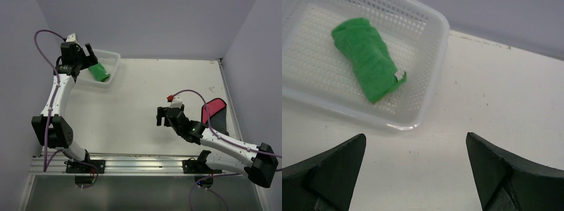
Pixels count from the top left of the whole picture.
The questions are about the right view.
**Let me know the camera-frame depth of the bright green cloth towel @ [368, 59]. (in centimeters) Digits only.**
33.2

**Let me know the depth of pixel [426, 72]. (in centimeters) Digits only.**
35.1

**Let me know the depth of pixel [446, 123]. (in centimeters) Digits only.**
42.6

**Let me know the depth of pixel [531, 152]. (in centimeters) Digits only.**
48.6

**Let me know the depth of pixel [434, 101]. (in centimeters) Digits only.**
42.8

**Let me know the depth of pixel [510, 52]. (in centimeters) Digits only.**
53.7

